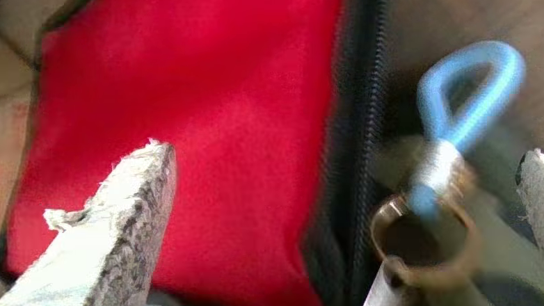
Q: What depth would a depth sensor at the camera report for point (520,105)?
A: 204 mm
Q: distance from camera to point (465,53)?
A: 204 mm
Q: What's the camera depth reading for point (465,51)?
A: 205 mm
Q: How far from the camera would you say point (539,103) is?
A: 198 mm
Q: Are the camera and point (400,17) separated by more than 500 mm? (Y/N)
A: N
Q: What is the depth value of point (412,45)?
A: 223 mm
